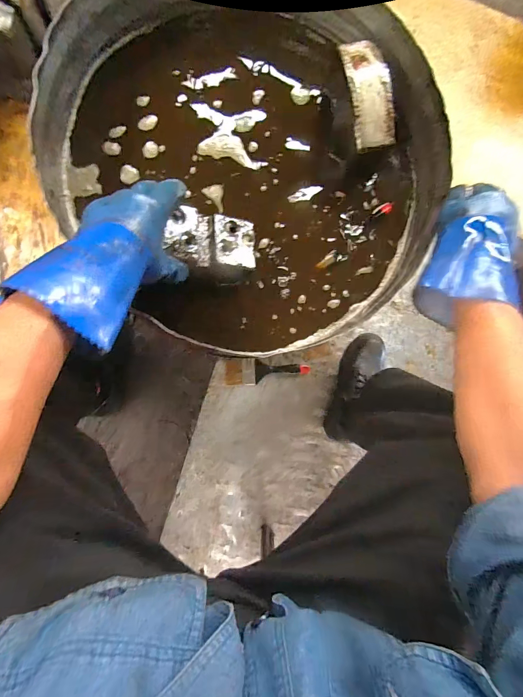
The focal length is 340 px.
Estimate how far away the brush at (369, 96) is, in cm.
49.3
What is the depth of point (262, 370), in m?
0.79
